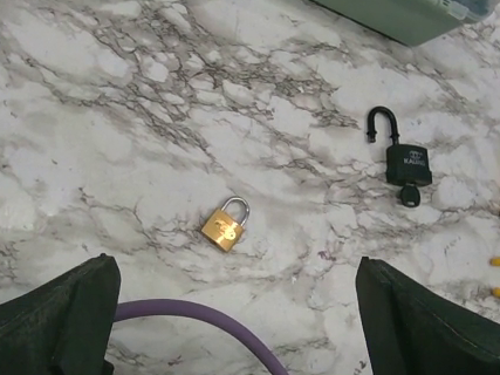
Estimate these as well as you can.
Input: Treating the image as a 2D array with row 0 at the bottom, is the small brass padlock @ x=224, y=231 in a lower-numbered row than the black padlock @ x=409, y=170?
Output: yes
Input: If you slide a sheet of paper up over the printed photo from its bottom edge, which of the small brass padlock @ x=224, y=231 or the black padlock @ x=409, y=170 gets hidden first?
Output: the small brass padlock
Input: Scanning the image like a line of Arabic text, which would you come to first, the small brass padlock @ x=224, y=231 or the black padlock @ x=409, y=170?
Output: the black padlock
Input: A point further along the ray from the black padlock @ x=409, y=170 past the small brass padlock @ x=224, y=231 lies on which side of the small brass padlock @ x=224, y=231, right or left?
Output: left
